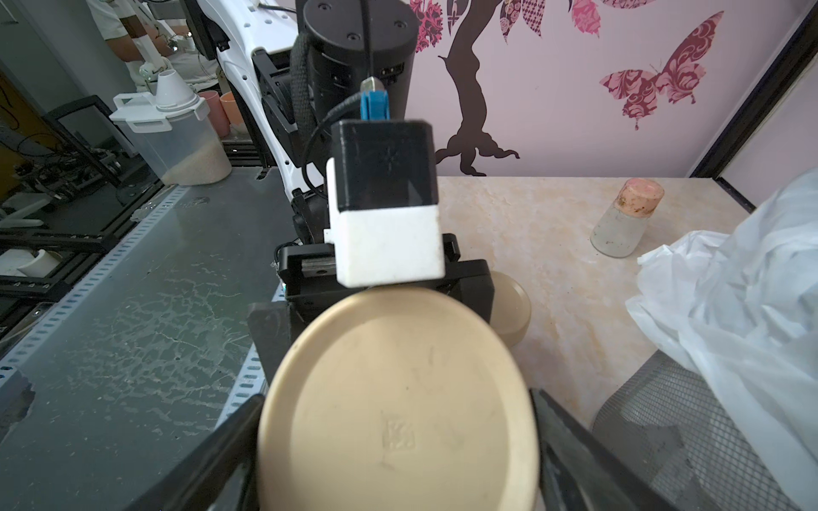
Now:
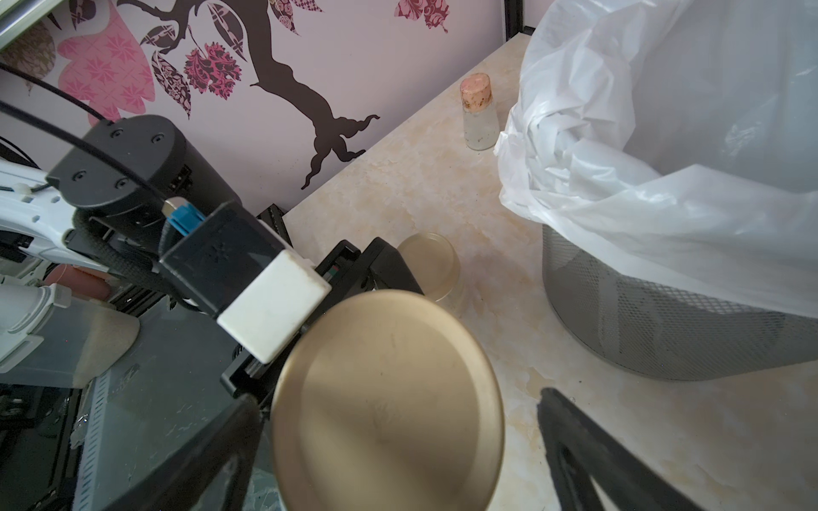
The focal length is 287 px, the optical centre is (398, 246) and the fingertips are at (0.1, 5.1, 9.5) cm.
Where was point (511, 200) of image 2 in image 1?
[648, 314]
